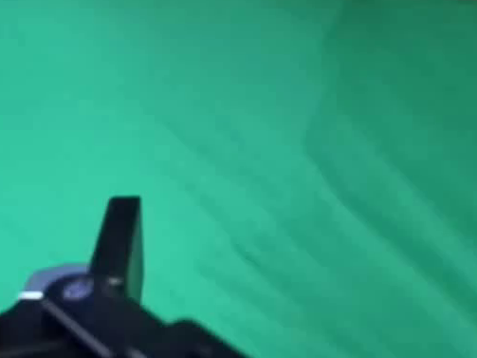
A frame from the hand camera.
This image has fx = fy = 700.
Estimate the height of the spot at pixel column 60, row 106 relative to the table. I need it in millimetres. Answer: Its height is 0 millimetres.
